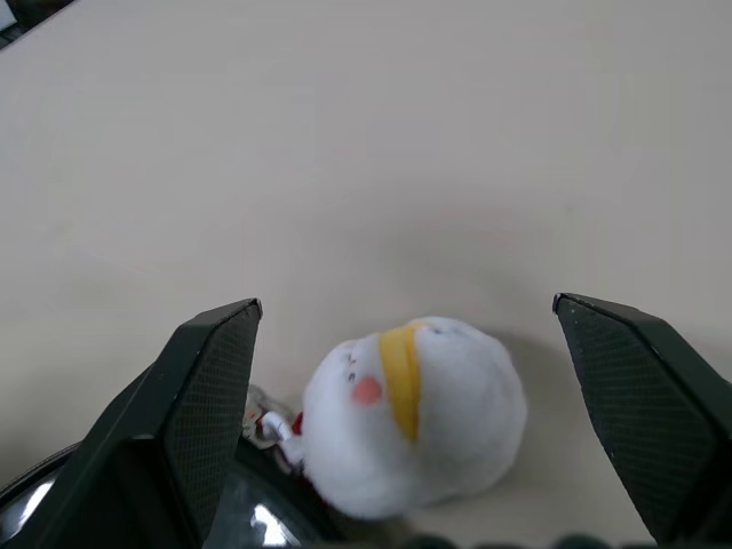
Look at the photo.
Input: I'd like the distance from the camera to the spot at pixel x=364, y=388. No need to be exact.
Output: 14 cm
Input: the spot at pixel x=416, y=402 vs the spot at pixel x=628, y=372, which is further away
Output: the spot at pixel x=416, y=402
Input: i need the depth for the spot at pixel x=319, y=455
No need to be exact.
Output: 14 cm
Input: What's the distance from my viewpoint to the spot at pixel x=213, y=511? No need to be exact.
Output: 7 cm
